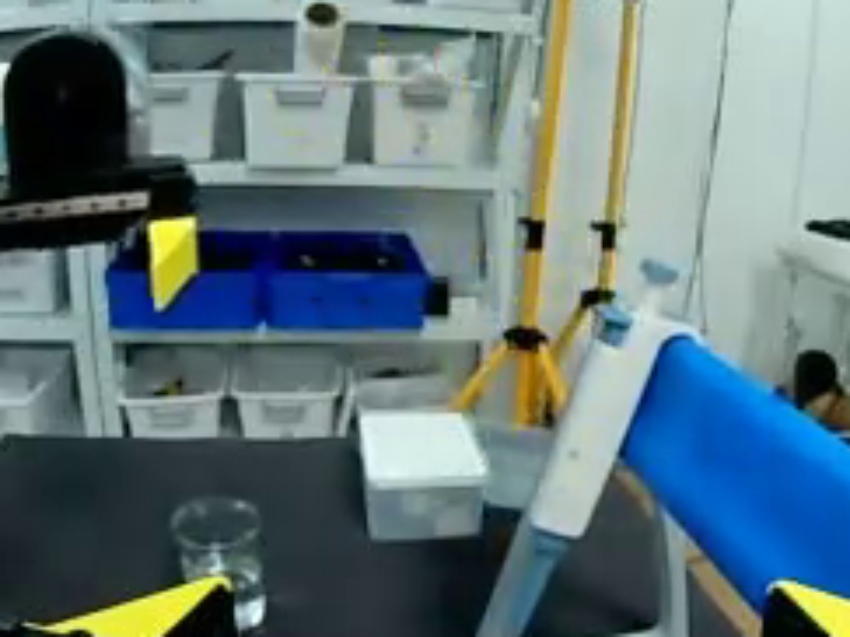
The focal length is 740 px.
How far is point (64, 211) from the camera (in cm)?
31.4
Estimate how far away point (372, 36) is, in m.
1.987
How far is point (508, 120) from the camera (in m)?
2.209
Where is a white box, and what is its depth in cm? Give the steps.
Location: (425, 456)
Endpoints: (365, 477), (487, 477)
Span in the image = 487 - 365 = 122 px
Physical span ≈ 10.5 cm
Depth = focal length * physical span / span in the image = 740 * 10.5 / 122 = 63.7 cm
